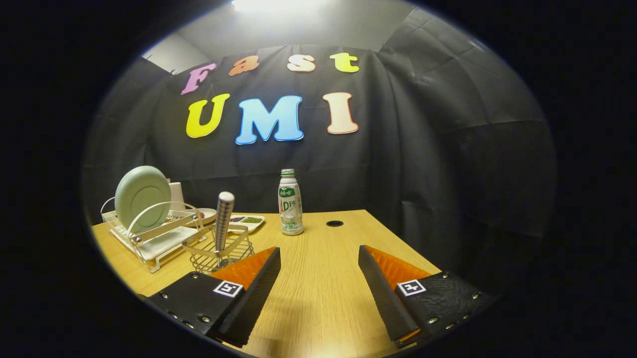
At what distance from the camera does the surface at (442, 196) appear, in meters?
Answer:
Maybe 0.548 m.
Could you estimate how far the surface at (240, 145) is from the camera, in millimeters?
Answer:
720 mm from the camera.
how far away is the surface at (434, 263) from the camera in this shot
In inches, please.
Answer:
It's about 20.8 in away.
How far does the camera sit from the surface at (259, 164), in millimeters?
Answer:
Approximately 740 mm.
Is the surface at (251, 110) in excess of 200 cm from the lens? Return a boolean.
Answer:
false
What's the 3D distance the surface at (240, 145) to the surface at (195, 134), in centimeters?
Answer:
Just about 33.4 cm.
